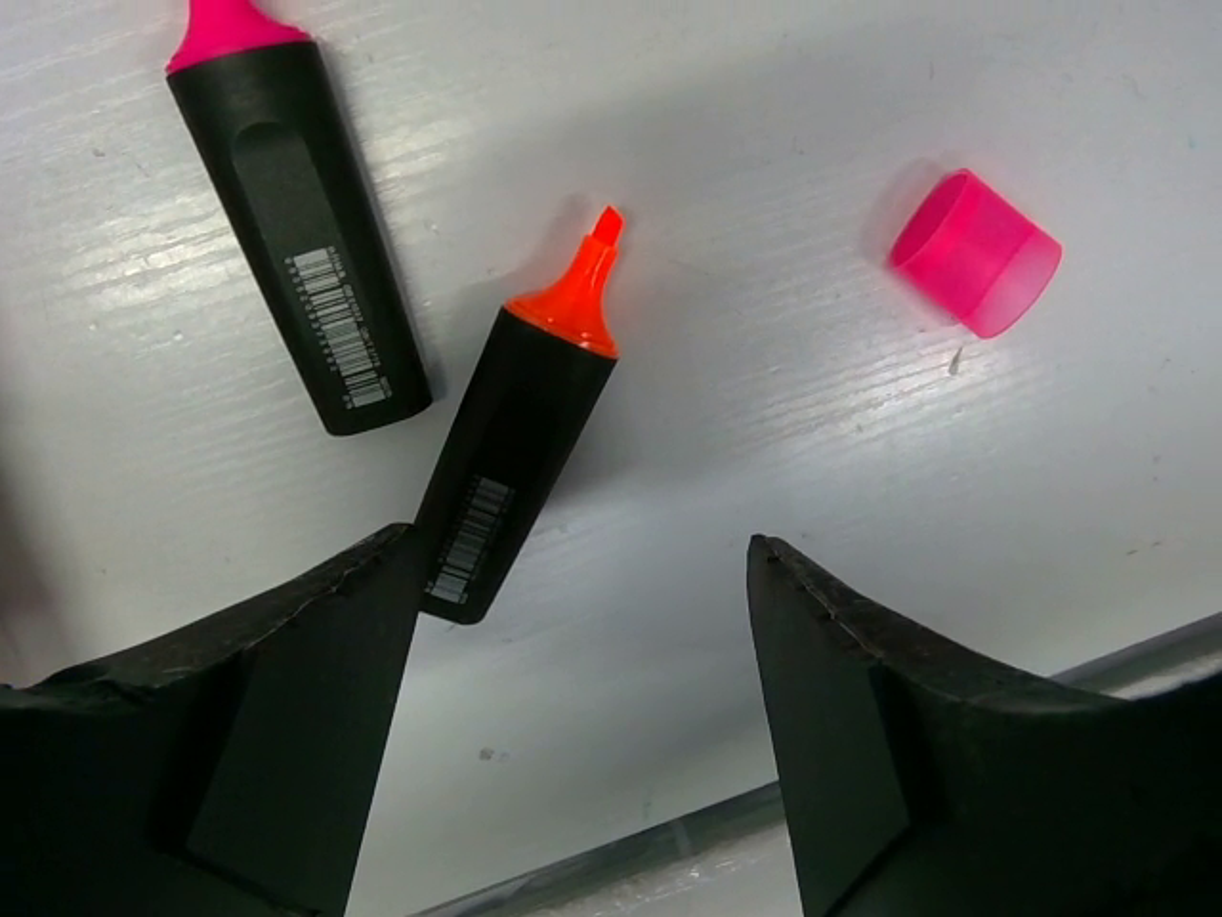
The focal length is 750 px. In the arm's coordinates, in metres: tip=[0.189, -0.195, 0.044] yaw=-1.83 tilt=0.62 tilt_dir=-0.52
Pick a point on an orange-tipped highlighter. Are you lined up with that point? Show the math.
Orange-tipped highlighter: at (526, 449)
Where the gripper would land, going straight down: (560, 494)
Offset right in the image ≈ -0.008 m
Offset up in the image ≈ 0.015 m
Image right, in the arm's axes = (cos(yaw), sin(yaw)) = (cos(-1.83), sin(-1.83)) = (-0.256, -0.967)
Image up, in the arm's axes = (-sin(yaw), cos(yaw)) = (0.967, -0.256)
Move = offset right * image right + offset up * image up = -0.008 * (-0.256, -0.967) + 0.015 * (0.967, -0.256) = (0.017, 0.004) m
New position = tip + move = (0.189, -0.195) + (0.017, 0.004) = (0.206, -0.191) m
Length of the move = sqrt(0.017^2 + 0.004^2) = 0.017 m
Lined up (within 0.02 m)? 0.017 < 0.02, so yes
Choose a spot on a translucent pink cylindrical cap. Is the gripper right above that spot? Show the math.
Translucent pink cylindrical cap: at (974, 253)
Where the gripper would land, going straight down: (560, 494)
Offset right in the image ≈ 0.092 m
Offset up in the image ≈ 0.058 m
Image right, in the arm's axes = (cos(yaw), sin(yaw)) = (cos(-1.83), sin(-1.83)) = (-0.256, -0.967)
Image up, in the arm's axes = (-sin(yaw), cos(yaw)) = (0.967, -0.256)
Move = offset right * image right + offset up * image up = 0.092 * (-0.256, -0.967) + 0.058 * (0.967, -0.256) = (0.033, -0.104) m
New position = tip + move = (0.189, -0.195) + (0.033, -0.104) = (0.222, -0.299) m
Length of the move = sqrt(0.033^2 + (-0.104)^2) = 0.109 m
Lined up (within 0.02 m)? 0.109 >= 0.02, so no
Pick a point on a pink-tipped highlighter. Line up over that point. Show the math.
Pink-tipped highlighter: at (296, 220)
Where the gripper would land, going straight down: (560, 494)
Offset right in the image ≈ -0.051 m
Offset up in the image ≈ 0.063 m
Image right, in the arm's axes = (cos(yaw), sin(yaw)) = (cos(-1.83), sin(-1.83)) = (-0.256, -0.967)
Image up, in the arm's axes = (-sin(yaw), cos(yaw)) = (0.967, -0.256)
Move = offset right * image right + offset up * image up = -0.051 * (-0.256, -0.967) + 0.063 * (0.967, -0.256) = (0.074, 0.033) m
New position = tip + move = (0.189, -0.195) + (0.074, 0.033) = (0.263, -0.162) m
Length of the move = sqrt(0.074^2 + 0.033^2) = 0.081 m
Lined up before the move (within 0.02 m)? 0.081 >= 0.02, so no
